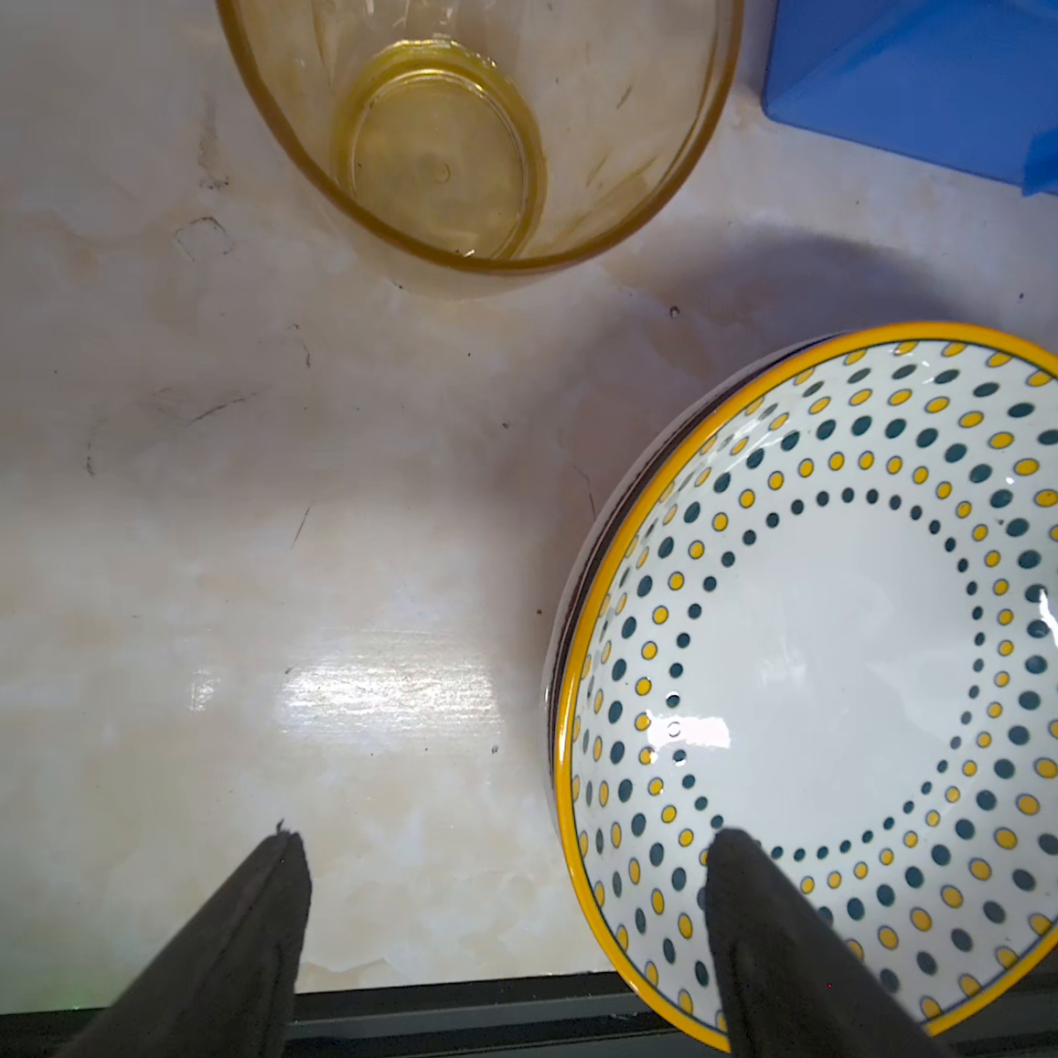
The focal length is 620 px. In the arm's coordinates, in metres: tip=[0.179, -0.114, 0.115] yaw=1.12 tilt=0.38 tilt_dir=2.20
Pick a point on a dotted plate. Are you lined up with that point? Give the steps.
Dotted plate: at (870, 660)
Where the gripper would land: (429, 643)
Error right in the picture ≈ 0.168 m
Error up in the picture ≈ -0.016 m
Picture right, in the arm's axes = (cos(yaw), sin(yaw)) = (cos(1.12), sin(1.12)) = (0.436, 0.900)
Picture up, in the arm's axes = (-sin(yaw), cos(yaw)) = (-0.900, 0.436)
Move = error right × picture right + error up × picture up = 0.168 × (0.436, 0.900) + (-0.016) × (-0.900, 0.436) = (0.088, 0.144) m
Goal = tip + move = (0.179, -0.114) + (0.088, 0.144) = (0.267, 0.030) m
Length of the move = √(0.088² + 0.144²) = 0.169 m
Lined up (within 0.02 m)? 0.169 ≥ 0.02, so no
